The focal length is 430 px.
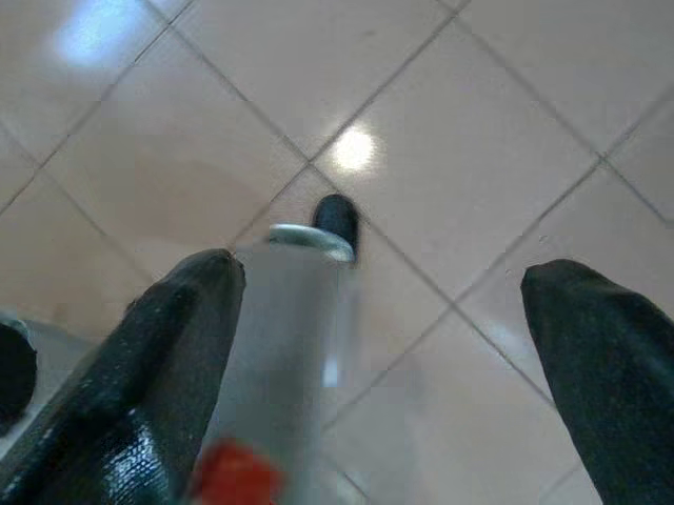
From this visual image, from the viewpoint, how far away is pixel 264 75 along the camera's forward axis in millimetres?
607

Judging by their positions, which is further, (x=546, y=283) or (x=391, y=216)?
(x=391, y=216)

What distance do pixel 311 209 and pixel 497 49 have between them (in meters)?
0.338

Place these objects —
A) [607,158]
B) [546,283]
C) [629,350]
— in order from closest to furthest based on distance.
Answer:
[629,350] < [546,283] < [607,158]

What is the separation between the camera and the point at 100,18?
2.021 ft

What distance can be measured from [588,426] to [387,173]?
54.4 cm

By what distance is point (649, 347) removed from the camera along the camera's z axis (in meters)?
0.063

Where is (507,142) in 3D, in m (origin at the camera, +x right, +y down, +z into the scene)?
(0.236, -0.146, 0.592)

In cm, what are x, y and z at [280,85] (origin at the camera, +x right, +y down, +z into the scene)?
(-8.0, -23.0, 60.6)

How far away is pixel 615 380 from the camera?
0.068 meters

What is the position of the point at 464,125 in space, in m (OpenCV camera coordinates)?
(0.178, -0.169, 0.593)

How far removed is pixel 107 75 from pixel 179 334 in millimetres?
689

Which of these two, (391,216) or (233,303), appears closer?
(233,303)

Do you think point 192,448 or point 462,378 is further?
point 462,378

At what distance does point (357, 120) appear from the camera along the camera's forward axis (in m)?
0.601

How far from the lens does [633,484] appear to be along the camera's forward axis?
6.6 centimetres

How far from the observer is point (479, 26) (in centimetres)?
58.5

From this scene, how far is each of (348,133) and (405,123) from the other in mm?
82

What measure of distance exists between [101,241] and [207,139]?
0.224m

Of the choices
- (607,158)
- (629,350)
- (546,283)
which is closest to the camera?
(629,350)

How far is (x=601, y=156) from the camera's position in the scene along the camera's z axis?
1.938 feet

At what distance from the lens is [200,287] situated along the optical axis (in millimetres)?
76

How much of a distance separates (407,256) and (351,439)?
0.282 meters
